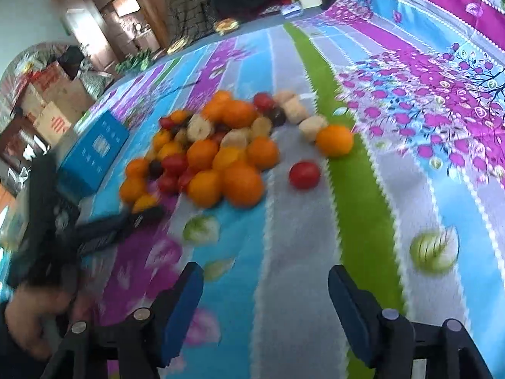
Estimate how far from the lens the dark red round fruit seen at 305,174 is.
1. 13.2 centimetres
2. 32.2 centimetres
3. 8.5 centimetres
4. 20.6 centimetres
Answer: 4
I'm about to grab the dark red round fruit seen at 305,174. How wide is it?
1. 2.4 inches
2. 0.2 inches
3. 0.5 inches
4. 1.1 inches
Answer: 4
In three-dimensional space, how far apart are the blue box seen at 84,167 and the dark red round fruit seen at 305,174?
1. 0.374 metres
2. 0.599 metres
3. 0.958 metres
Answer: 1
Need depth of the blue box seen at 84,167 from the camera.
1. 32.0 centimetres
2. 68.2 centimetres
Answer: 1
